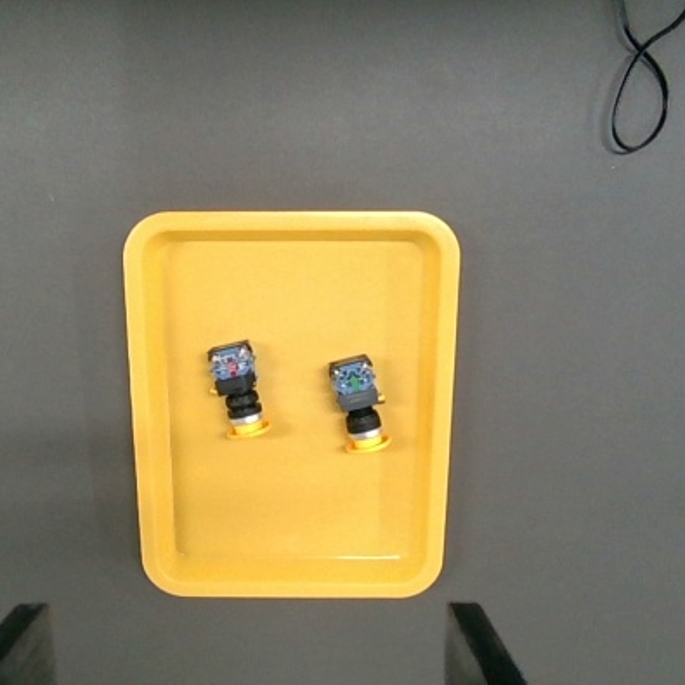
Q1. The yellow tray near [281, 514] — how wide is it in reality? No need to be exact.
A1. 26cm

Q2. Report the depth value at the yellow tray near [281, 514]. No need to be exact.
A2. 61cm

